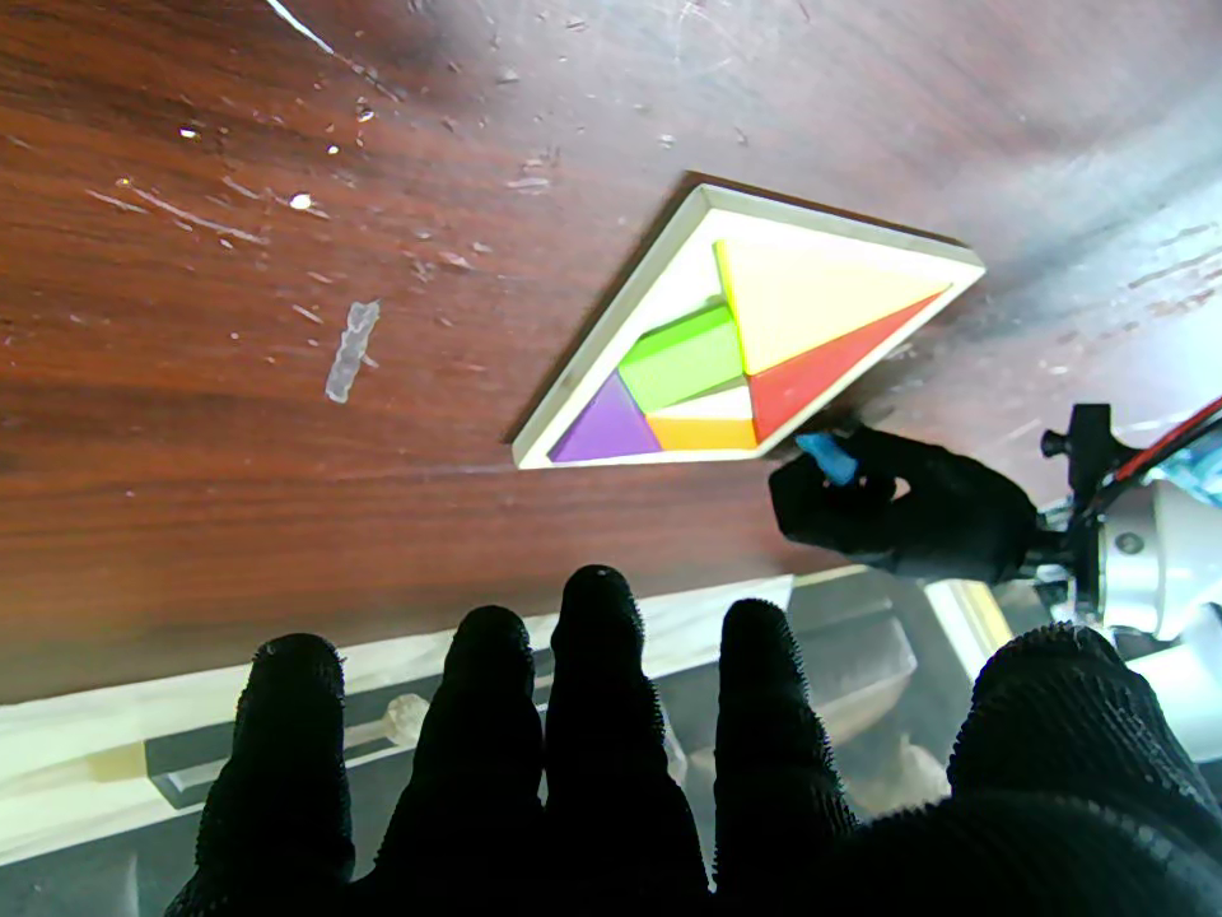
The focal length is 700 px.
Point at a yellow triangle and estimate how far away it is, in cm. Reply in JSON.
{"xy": [803, 294], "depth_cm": 28.2}
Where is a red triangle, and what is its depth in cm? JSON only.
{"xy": [798, 380], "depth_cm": 35.3}
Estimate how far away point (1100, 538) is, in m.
0.341
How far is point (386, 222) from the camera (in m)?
0.195
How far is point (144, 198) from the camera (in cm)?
16.5
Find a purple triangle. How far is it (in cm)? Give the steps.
Pixel: (611, 434)
Edge pixels: (557, 462), (639, 410)
Size in the image = √((639 - 557)² + (462 - 410)²) = 97 px
Actual size ≈ 4.8 cm
Distance = focal length × actual size / size in the image = 700 × 4.8 / 97 = 34.6 cm
